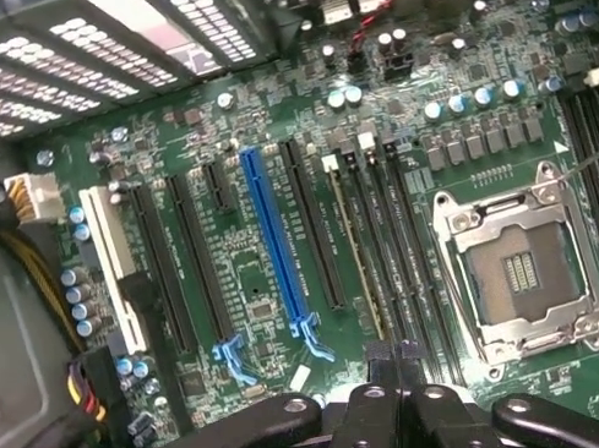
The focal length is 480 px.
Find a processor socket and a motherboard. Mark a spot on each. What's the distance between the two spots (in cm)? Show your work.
Processor socket: at (515, 247), depth ≈ 24.9 cm
Motherboard: at (341, 196), depth ≈ 24.9 cm
Offset across the image ≈ 9.4 cm
Depth offset = 24.9 − 24.9 = 0.0 cm
Total distance = √(offset across the image² + depth offset²) = √(9.4² + 0.0²) = 9.4 cm
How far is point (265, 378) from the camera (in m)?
0.255
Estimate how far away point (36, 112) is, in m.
0.224
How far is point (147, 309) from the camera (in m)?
0.239
